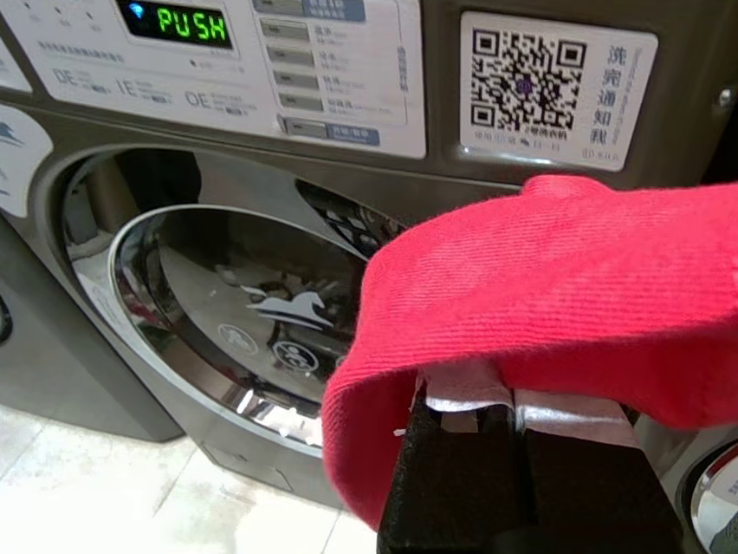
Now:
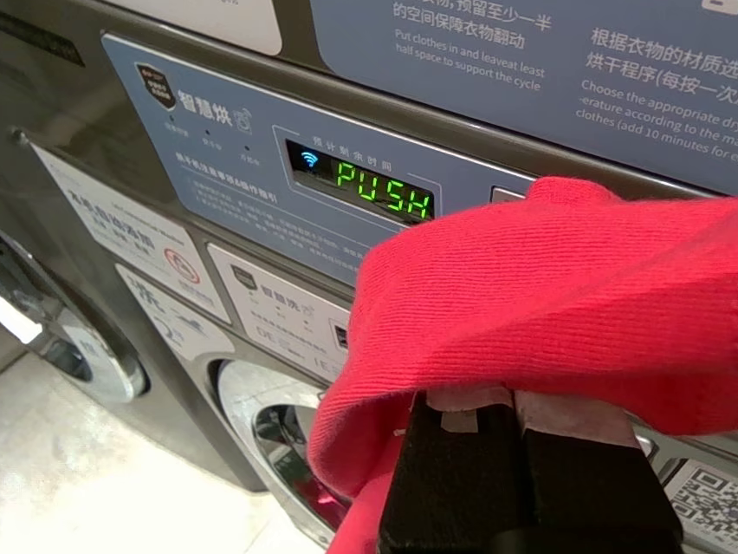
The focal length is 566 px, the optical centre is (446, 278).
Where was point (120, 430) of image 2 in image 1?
[2, 416]
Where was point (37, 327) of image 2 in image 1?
out of view
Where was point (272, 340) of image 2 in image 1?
[74, 82]
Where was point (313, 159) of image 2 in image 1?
out of view
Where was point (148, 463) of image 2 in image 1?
[41, 441]
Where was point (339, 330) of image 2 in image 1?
[120, 4]
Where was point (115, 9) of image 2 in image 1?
out of view
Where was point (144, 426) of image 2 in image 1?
[31, 405]
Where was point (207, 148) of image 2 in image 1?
out of view
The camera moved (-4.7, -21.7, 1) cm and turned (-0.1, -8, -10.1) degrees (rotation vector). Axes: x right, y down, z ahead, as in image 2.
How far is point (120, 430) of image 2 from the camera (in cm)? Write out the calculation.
Match in image 1: (2, 416)
Lens distortion: small
Without the rotation = (2, 416) rotated by (0.1, 8, 10.1) degrees = (103, 336)
Parallax in y = 336 - 430 = -94 px
Pixels from centre = 336 - 278 = 58 px
Depth = (focal length * move down - pixels from centre * move ahead) / parallax = (566 * (-21.7) - 58 * 1) / (-94) = (-12282.2 - 58) / (-94) = -12340.2 / (-94) = 131.3 cm
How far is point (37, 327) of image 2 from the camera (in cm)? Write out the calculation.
Match in image 1: out of view, so can't triangulate
Estimated depth ≈ 95.6 cm
